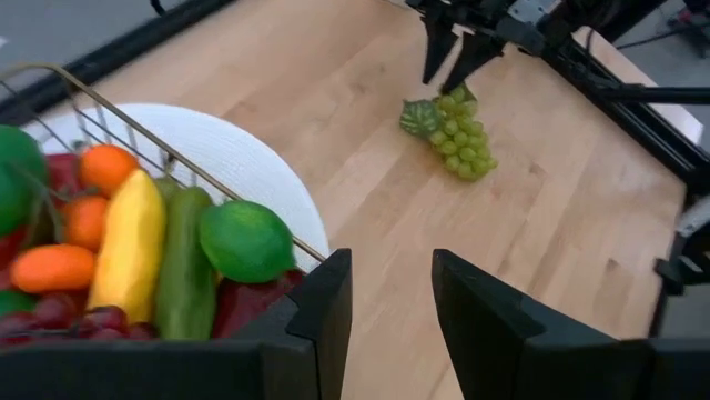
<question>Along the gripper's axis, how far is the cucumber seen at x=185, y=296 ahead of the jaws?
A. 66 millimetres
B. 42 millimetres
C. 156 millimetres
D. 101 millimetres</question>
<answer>D. 101 millimetres</answer>
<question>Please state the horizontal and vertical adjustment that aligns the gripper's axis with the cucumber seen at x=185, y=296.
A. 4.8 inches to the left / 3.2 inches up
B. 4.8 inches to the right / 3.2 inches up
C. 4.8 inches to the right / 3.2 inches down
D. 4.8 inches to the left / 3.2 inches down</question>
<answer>D. 4.8 inches to the left / 3.2 inches down</answer>
